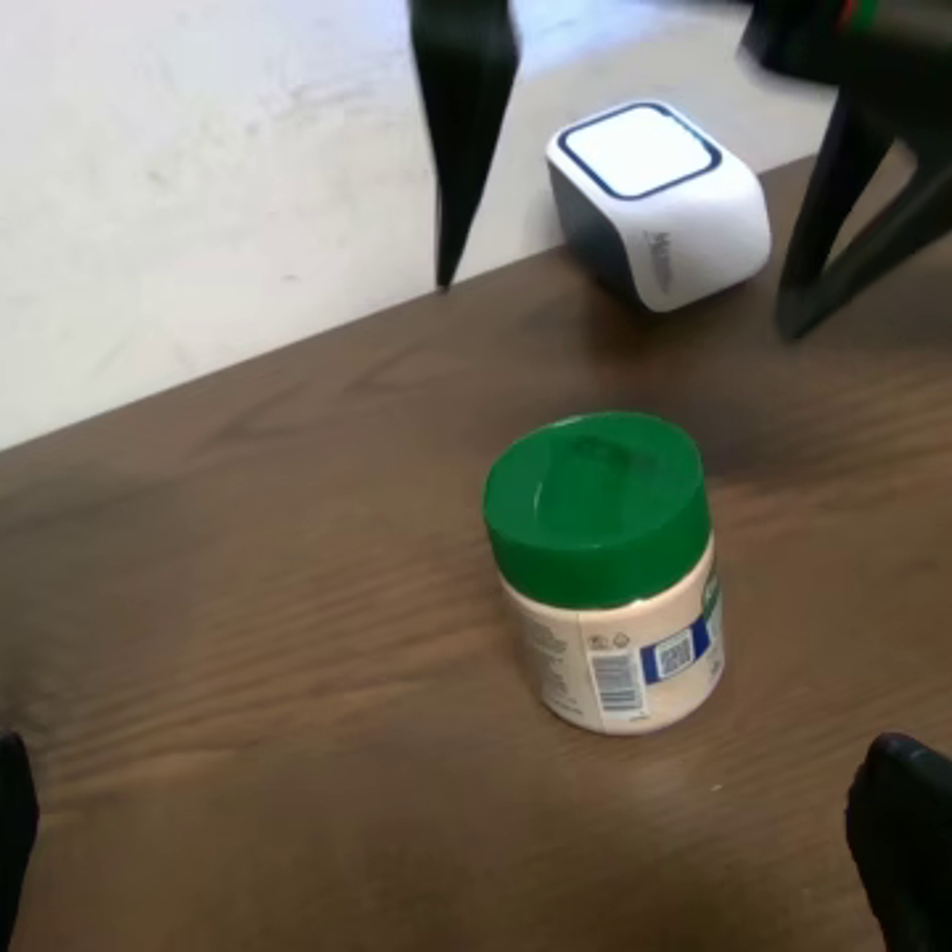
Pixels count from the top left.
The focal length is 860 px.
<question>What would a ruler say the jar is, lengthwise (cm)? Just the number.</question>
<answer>10.0</answer>
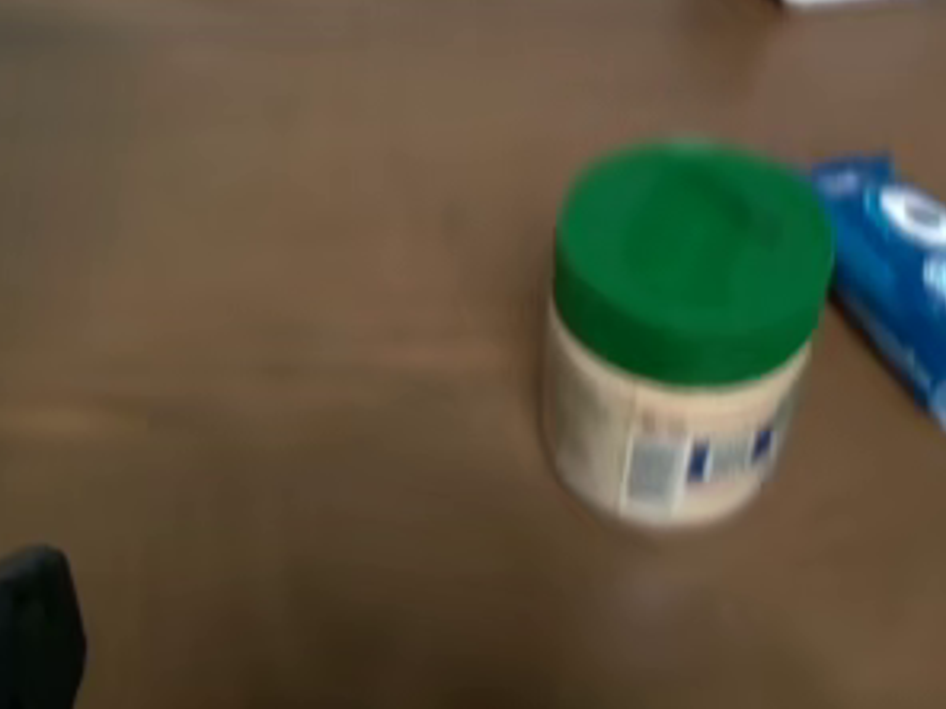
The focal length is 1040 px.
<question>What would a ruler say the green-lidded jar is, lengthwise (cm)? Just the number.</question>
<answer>10.0</answer>
